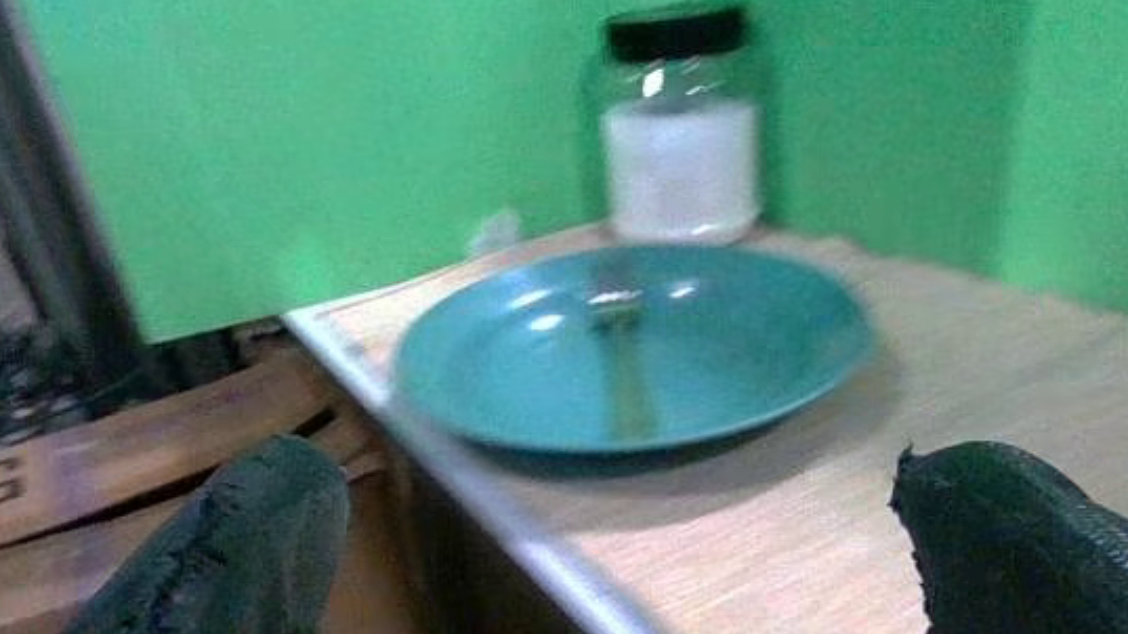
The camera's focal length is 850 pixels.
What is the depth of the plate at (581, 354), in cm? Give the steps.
Physical span: about 20.6 cm
Edges: (396, 375), (866, 323)
Span in the image = sqrt((866 - 396)^2 + (375 - 323)^2) = 473 px
Depth = focal length * physical span / span in the image = 850 * 20.6 / 473 = 37.0 cm
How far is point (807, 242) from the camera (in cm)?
54.8
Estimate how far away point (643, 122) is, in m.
0.53
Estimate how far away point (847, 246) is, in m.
0.53
